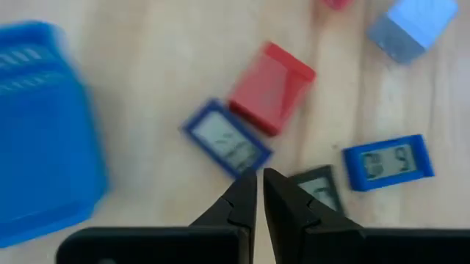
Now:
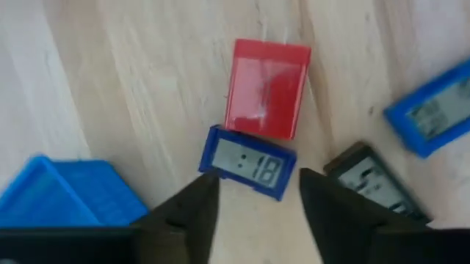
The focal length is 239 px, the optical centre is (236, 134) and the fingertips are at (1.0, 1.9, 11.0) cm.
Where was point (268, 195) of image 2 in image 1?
[233, 178]
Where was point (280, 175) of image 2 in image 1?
[253, 164]
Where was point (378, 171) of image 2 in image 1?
[329, 192]
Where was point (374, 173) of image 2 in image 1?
[325, 193]
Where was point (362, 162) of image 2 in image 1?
[318, 180]
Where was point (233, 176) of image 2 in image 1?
[207, 147]
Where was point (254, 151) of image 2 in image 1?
[239, 135]
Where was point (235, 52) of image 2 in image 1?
[262, 49]
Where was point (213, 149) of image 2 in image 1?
[202, 117]
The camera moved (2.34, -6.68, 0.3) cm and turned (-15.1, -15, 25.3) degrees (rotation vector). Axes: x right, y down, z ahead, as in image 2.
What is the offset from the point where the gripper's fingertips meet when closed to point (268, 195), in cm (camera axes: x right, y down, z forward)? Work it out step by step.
Same point in image 1: (233, 178)
Lens distortion: small
With the camera's turn undone = (233, 178) rotated by (15.1, 15, -25.3) degrees = (301, 100)
Disparity in y = 100 − 195 = -95 px
Pixels from centre = 100 − 134 = -34 px
Depth = (focal length × move down − pixels from centre × move ahead) / disparity = (239 × (-6.68) − (-34) × 0.3) / (-95) = (-1596.52 − (-10.2)) / (-95) = -1586.32 / (-95) = 16.7 cm
Right of the camera = (x − centre x) × depth / focal length = (268 − 236) × 16.7 / 239 = 2.2 cm
Down from the camera = (y − centre y) × depth / focal length = (195 − 134) × 16.7 / 239 = 4.3 cm
From the fingertips = (right, down, depth) − fingertips = (2.2, 4.3, 16.7) − (1.0, 1.9, 11.0) = (1.2, 2.4, 5.7) cm
Would closing now pinch that exact spot? no
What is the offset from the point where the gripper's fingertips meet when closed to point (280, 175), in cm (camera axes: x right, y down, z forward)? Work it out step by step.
Same point in image 1: (253, 164)
Lens distortion: small
With the camera's turn undone = (253, 164) rotated by (15.1, 15, -25.3) degrees = (315, 77)
Disparity in y = 77 − 175 = -98 px
Pixels from centre = 77 − 134 = -57 px
Depth = (focal length × move down − pixels from centre × move ahead) / disparity = (239 × (-6.68) − (-57) × 0.3) / (-98) = (-1596.52 − (-17.1)) / (-98) = -1579.42 / (-98) = 16.1 cm
Right of the camera = (x − centre x) × depth / focal length = (280 − 236) × 16.1 / 239 = 3.0 cm
Down from the camera = (y − centre y) × depth / focal length = (175 − 134) × 16.1 / 239 = 2.8 cm
From the fingertips = (right, down, depth) − fingertips = (3.0, 2.8, 16.1) − (1.0, 1.9, 11.0) = (2.0, 0.9, 5.1) cm
Would closing now pinch that exact spot? no
